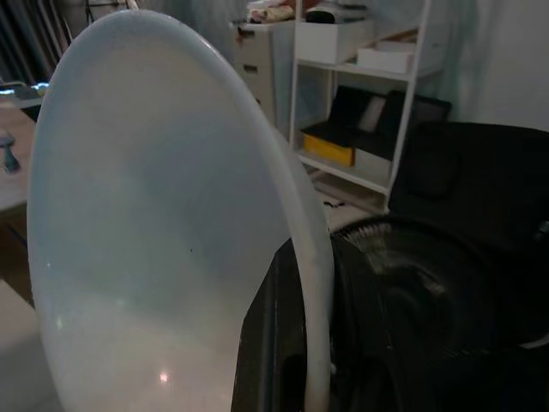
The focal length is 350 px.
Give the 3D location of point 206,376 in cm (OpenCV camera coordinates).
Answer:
(-2.7, 7.1, 14.0)

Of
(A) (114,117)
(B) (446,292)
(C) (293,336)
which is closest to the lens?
(C) (293,336)

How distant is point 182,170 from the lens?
0.133 meters

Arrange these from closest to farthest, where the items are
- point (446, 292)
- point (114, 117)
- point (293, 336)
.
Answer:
point (293, 336), point (114, 117), point (446, 292)

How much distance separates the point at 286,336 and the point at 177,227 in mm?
94

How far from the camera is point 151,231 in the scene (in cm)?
15.3

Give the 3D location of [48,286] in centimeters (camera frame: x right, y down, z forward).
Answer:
(-10.4, 3.9, 16.1)

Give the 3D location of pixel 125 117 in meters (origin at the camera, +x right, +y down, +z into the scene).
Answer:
(-0.054, -0.030, 0.128)

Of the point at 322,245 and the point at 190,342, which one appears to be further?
the point at 190,342

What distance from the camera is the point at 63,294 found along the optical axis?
16.0 cm

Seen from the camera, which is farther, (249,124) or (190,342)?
(190,342)

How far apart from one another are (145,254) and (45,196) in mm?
49

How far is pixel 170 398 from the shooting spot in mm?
142

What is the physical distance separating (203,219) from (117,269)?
2.19 inches

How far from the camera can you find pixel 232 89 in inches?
2.71

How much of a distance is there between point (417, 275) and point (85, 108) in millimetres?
529

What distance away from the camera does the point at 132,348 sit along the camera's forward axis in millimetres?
155

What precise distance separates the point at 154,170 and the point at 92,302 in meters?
0.071

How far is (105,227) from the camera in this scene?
15.7 centimetres

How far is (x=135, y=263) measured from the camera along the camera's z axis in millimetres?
158

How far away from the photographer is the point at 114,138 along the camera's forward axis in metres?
0.137

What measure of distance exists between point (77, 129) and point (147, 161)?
0.028 meters
